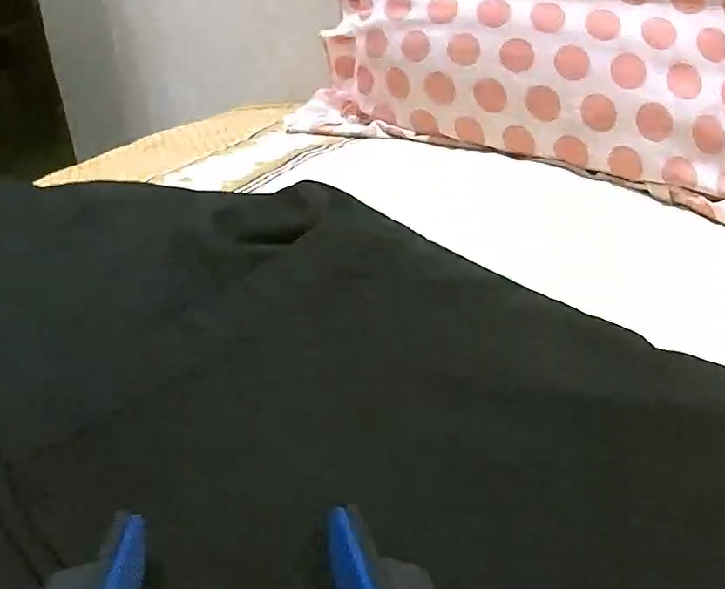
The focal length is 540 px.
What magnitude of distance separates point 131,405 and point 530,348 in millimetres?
131

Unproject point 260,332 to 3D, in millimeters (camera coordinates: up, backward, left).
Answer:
(-13, -185, 35)

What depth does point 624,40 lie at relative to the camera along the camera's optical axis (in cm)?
36.3

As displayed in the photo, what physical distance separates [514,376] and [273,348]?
0.080 m

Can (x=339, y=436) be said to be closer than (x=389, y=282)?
Yes

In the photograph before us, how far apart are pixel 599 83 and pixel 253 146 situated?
29.2 cm

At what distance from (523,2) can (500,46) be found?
0.048 meters

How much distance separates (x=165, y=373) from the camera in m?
0.165

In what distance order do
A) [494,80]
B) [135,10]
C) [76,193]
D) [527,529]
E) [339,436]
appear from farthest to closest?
[135,10], [494,80], [76,193], [339,436], [527,529]

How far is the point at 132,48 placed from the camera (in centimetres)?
82.6

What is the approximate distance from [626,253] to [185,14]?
2.486 ft

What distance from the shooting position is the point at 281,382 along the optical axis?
16.3 cm

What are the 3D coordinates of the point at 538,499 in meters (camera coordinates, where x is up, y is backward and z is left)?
(-0.050, -0.126, -0.047)

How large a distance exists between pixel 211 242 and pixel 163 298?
0.140 ft

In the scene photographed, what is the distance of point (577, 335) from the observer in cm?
18.4

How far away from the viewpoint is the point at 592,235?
27.0 cm

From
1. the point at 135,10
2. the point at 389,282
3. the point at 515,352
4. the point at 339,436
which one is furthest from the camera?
the point at 135,10

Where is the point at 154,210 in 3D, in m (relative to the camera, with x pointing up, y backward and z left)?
(0.046, -0.260, 0.104)

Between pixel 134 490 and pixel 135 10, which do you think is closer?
pixel 134 490

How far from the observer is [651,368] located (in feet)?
0.555

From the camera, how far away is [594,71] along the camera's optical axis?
382mm

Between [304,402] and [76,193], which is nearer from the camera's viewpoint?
[304,402]

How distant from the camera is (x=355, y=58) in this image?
1.837 feet
